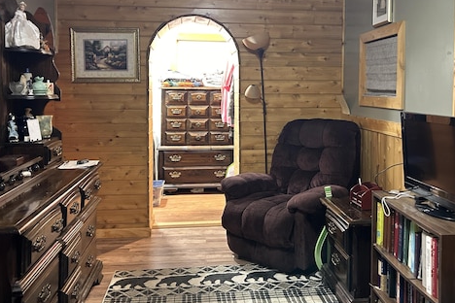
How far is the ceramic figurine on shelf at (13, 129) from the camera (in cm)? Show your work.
Endpoints: (11, 112), (13, 141)
Actual size: about 17.7 cm
Apparent size = sqrt((13 - 11)^2 + (141 - 112)^2) = 29 px
Focal length: about 440 px
Depth = focal length * actual size / apparent size = 440 * 17.7 / 29 = 268.6 cm
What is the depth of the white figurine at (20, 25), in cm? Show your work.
Endpoints: (22, 2), (22, 47)
Actual size: about 27.4 cm
Apparent size = 47 - 2 = 45 px
Depth = focal length * actual size / apparent size = 440 * 27.4 / 45 = 267.9 cm
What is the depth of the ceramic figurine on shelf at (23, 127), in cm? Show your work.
Endpoints: (29, 106), (23, 140)
Actual size: about 21.0 cm
Apparent size = sqrt((29 - 23)^2 + (140 - 106)^2) = 35 px
Depth = focal length * actual size / apparent size = 440 * 21.0 / 35 = 264.0 cm
